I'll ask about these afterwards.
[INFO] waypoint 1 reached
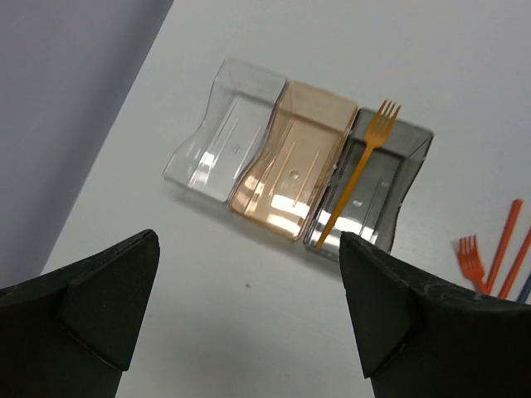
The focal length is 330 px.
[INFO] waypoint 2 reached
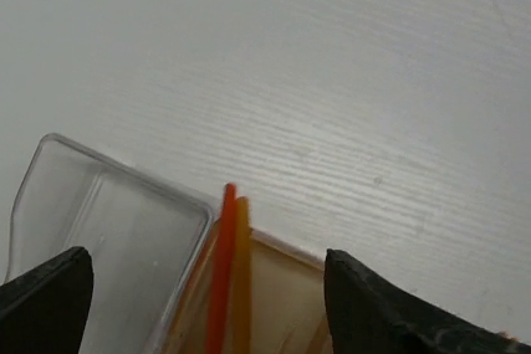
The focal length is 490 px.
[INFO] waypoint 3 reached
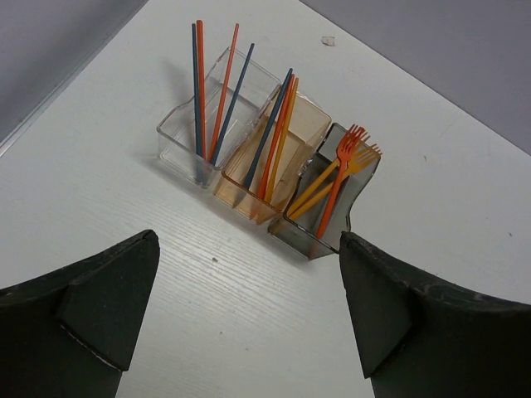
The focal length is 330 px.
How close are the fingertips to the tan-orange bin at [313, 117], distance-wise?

Close to 12.6 in.

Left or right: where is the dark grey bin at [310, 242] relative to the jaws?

Right, that's it.

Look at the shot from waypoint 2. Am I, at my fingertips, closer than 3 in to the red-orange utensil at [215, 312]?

No.

